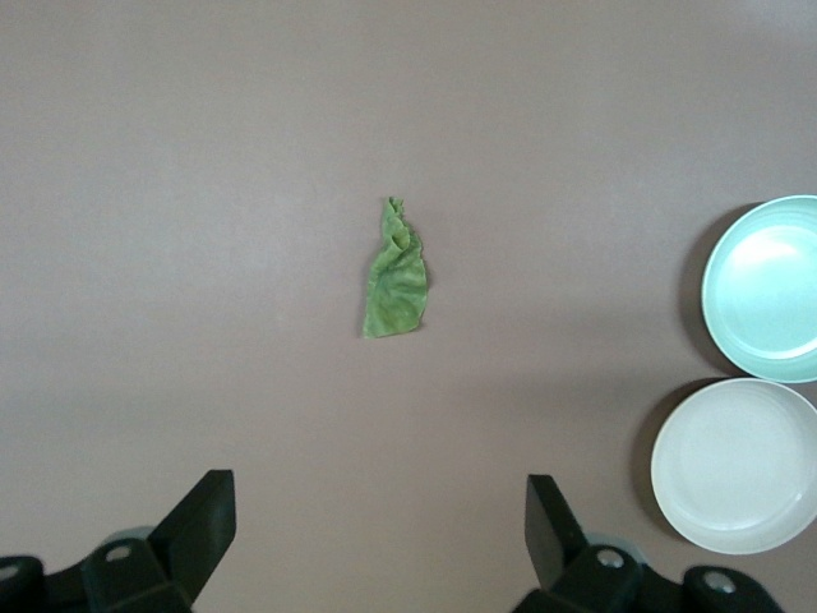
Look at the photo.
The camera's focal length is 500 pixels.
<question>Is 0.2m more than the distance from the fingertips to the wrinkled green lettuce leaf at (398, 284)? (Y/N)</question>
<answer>N.</answer>
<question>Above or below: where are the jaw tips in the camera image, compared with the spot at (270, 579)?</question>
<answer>Above.</answer>
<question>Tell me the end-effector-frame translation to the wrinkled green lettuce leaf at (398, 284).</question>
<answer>Left 0.005m / up 0.059m / forward 0.375m.</answer>
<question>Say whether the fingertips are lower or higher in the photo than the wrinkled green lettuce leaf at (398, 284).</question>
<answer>Lower.</answer>
